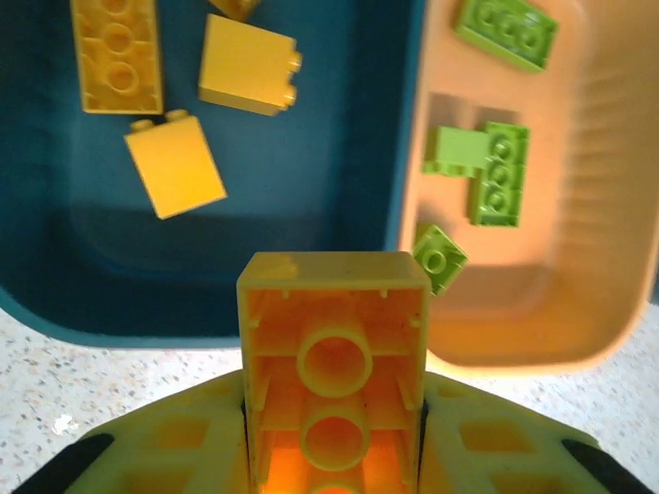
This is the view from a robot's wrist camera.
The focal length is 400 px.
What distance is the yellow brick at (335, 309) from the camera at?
69 millimetres
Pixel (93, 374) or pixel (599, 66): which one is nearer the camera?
pixel (93, 374)
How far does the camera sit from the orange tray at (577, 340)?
241 millimetres
